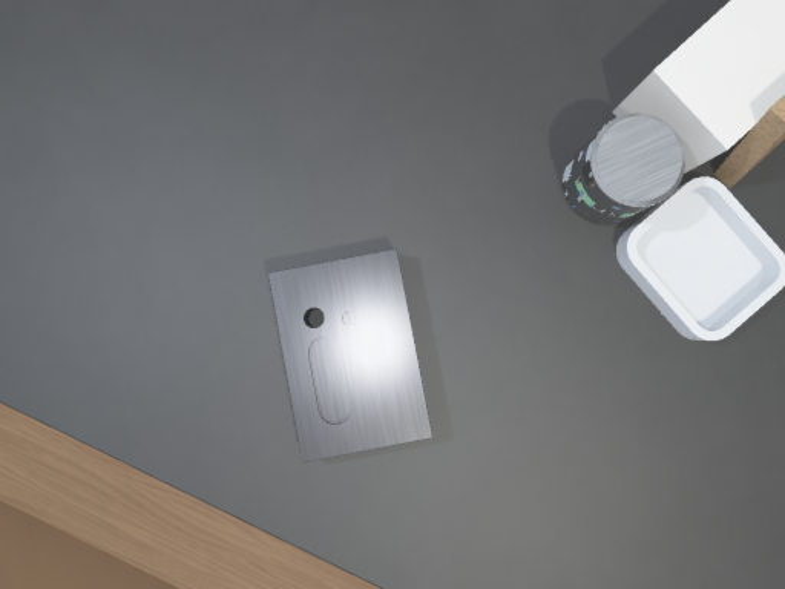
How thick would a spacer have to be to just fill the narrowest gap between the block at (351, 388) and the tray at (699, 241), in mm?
196
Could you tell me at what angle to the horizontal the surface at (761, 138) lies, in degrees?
90
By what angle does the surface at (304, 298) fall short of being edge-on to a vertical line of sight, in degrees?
89
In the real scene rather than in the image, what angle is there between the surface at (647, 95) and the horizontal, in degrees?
90
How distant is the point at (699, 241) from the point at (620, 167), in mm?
155
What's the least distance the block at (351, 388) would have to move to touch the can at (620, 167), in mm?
161
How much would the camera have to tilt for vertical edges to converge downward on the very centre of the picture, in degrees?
3
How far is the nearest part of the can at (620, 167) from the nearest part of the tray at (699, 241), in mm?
9
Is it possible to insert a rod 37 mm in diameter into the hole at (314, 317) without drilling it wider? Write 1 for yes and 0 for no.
0
